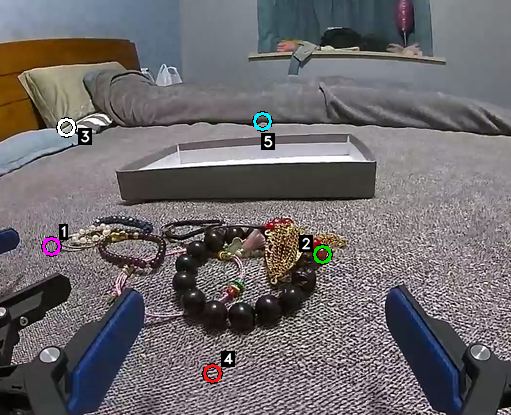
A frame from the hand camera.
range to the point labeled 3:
111.3 cm
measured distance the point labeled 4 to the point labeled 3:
135.0 cm
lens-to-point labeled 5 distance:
90.5 cm
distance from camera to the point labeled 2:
18.5 cm
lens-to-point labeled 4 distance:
13.1 cm
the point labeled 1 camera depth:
23.2 cm
